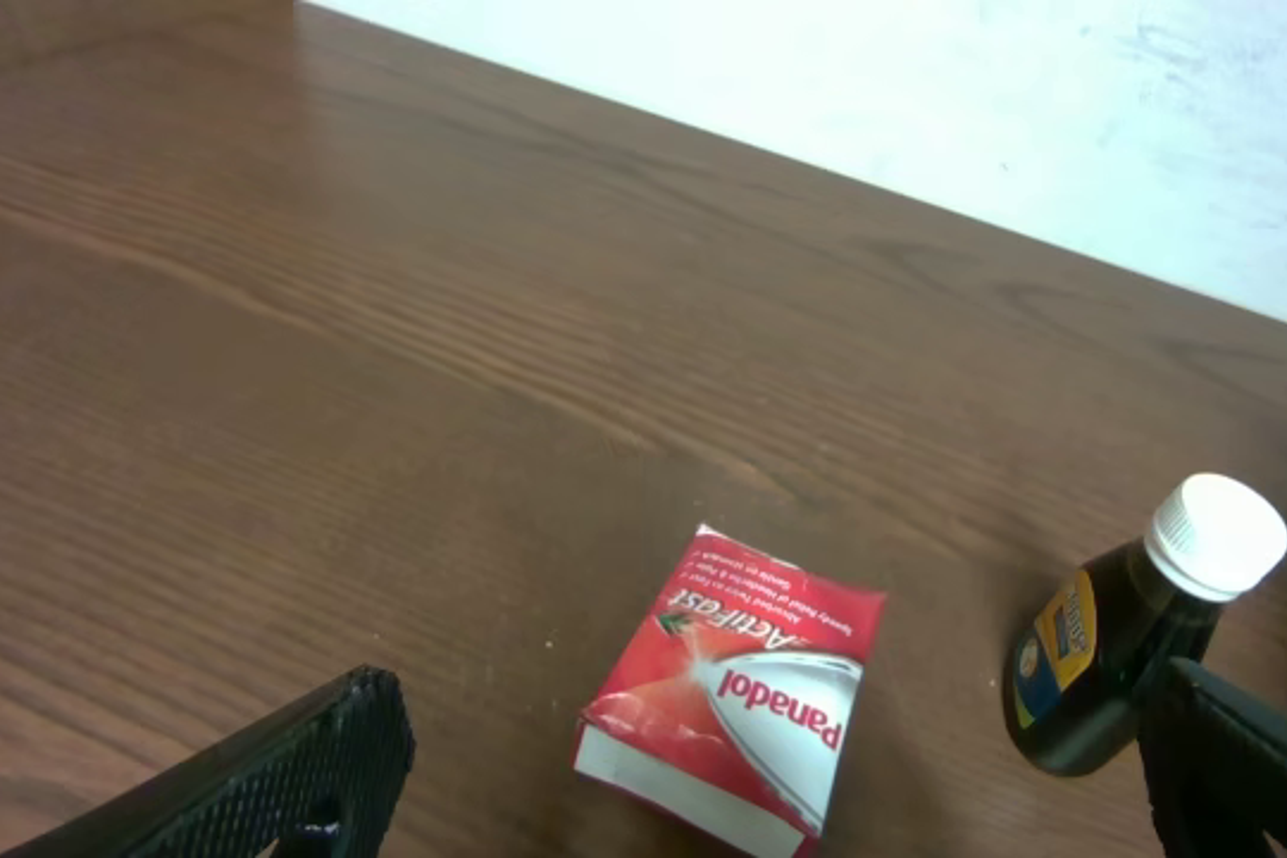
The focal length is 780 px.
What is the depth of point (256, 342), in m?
0.33
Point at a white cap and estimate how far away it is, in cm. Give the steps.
Pixel: (1219, 537)
Opposite edges: (1172, 493), (1257, 579)
Span in the image = sqrt((1257 - 1172)**2 + (579 - 493)**2) = 121 px
Actual span ~ 3.0 cm
Distance from the camera = focal length * actual span / span in the image = 780 * 3.0 / 121 = 19.3 cm
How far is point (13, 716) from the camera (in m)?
0.21
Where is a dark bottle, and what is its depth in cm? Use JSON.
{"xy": [1128, 618], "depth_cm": 22.3}
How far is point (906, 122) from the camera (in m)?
0.56
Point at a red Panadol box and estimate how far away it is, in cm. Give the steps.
Pixel: (716, 728)
Opposite edges: (624, 650), (847, 736)
Span in the image = sqrt((847 - 624)**2 + (736 - 650)**2) = 239 px
Actual span ~ 6.9 cm
Distance from the camera = focal length * actual span / span in the image = 780 * 6.9 / 239 = 22.5 cm
